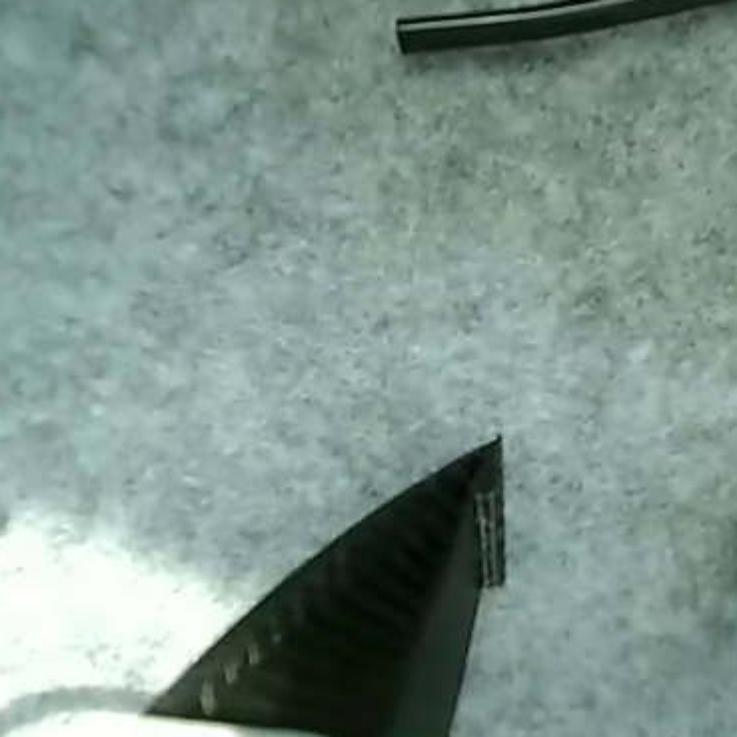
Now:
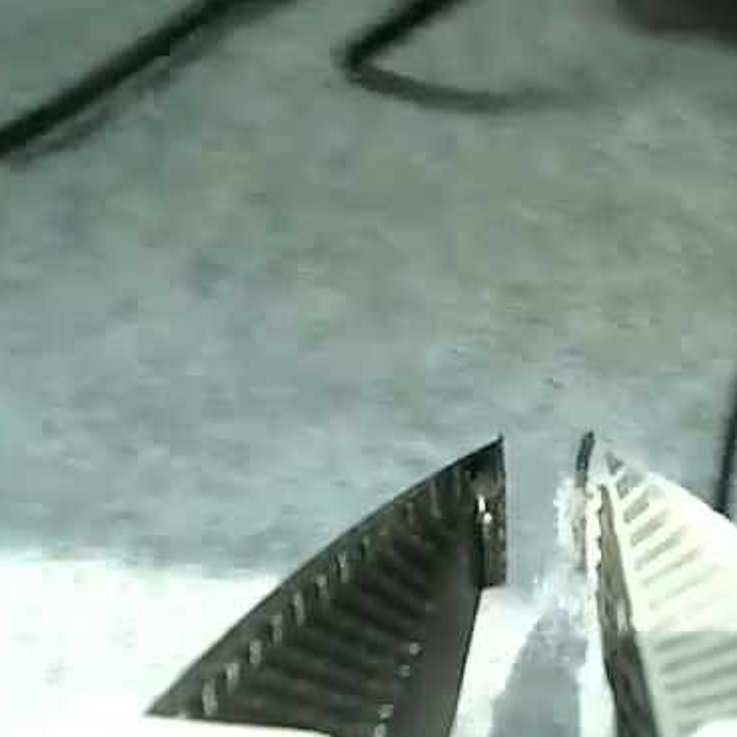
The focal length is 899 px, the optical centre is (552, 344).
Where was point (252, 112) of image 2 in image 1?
out of view
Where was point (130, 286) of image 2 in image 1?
[506, 297]
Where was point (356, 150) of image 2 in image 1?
out of view
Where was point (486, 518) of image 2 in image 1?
on the gripper
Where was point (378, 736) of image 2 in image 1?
on the gripper
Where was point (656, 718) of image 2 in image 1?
on the gripper
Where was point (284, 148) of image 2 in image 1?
out of view
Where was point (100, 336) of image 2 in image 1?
[439, 348]
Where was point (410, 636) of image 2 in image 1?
on the gripper
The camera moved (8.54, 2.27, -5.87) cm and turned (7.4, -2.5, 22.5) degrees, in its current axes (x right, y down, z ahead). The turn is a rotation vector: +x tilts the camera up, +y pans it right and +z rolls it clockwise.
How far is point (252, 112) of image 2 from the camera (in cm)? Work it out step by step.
Match in image 1: out of view, so can't triangulate
Depth ≈ 18.5 cm
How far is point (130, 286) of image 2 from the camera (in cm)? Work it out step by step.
Match in image 1: (506, 297)
Lens distortion: small
With the camera's turn undone = (506, 297) rotated by (-7.4, 2.5, -22.5) degrees = (552, 424)
Disparity in x = 552 − 130 = 422 px
Pixels from centre = 552 − 552 = 0 px
Depth = (focal length × move right − pixels from centre × move ahead) / disparity = (899 × 8.54 − 0 × (-5.87)) / 422 = (7677.46 − 0) / 422 = 7677.46 / 422 = 18.2 cm
